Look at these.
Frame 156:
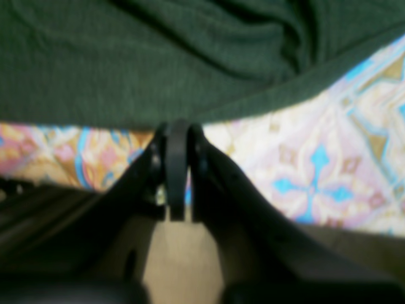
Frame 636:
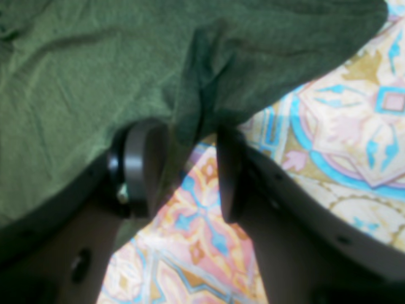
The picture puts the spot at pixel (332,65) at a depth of 4.8 inches.
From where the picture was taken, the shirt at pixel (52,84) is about 9.6 inches away.
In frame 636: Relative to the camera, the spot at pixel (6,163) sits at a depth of 12.3 inches.
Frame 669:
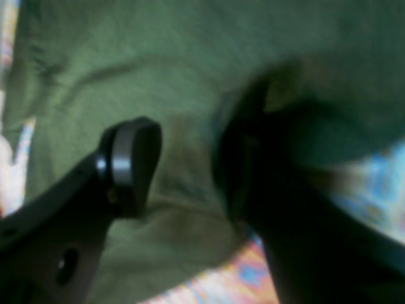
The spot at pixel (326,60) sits 3.8 inches from the camera.
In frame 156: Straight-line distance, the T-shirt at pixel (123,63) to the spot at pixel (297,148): 5.1 inches.
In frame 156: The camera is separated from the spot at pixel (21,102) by 5.6 inches.
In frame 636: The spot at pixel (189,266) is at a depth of 7.0 inches.
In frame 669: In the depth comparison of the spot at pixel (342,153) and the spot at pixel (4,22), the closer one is the spot at pixel (342,153).
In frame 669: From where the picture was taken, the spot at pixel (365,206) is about 4.2 inches away.
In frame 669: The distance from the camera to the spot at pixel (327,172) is 4.1 inches.
